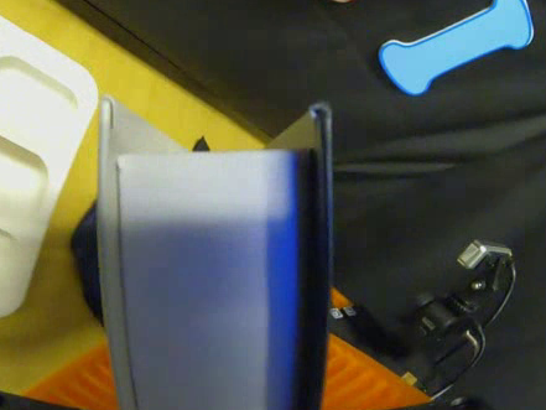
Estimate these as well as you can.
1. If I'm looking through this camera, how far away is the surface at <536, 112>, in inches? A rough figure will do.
21in
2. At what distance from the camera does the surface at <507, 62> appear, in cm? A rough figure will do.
47cm
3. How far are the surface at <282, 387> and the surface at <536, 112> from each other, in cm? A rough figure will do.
67cm
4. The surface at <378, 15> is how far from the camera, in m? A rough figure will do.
0.44m
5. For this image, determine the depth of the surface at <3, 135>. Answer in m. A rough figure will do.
0.25m
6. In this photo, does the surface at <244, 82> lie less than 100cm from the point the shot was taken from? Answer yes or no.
yes
